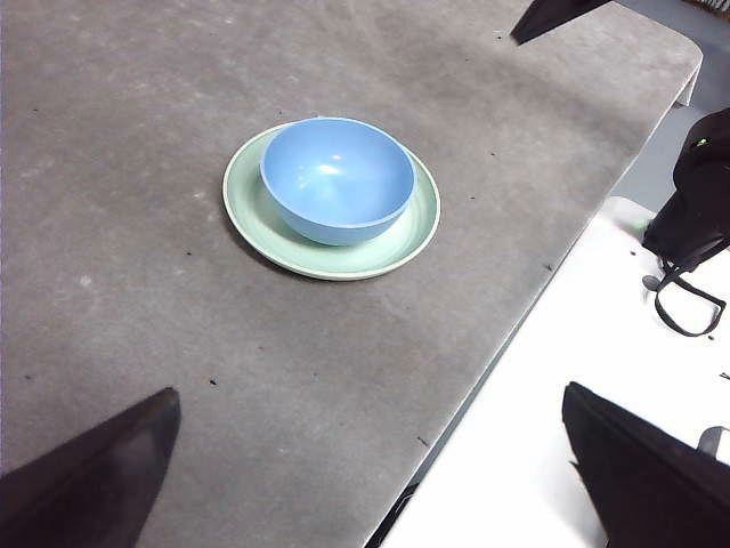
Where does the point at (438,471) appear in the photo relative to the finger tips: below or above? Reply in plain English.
In the photo, the point at (438,471) is below the finger tips.
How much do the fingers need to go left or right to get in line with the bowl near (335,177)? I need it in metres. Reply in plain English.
Laterally, the bowl near (335,177) lies away from the gripper tips by 0.04 metres to the left.
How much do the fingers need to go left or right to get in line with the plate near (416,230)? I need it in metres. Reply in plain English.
Laterally, the plate near (416,230) lies away from the gripper tips by 0.04 metres to the right.
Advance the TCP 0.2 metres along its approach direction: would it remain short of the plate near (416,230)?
yes
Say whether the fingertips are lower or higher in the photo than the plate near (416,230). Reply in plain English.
In the photo, the fingertips appear lower than the plate near (416,230).
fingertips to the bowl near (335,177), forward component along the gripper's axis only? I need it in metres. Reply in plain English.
The axial distance from the jaws to the bowl near (335,177) is 0.40 metres.
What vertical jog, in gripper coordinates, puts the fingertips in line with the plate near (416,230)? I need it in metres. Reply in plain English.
For the arm to point straight at the plate near (416,230), its up/down shift in the end effector's frame is 0.06 metres down.
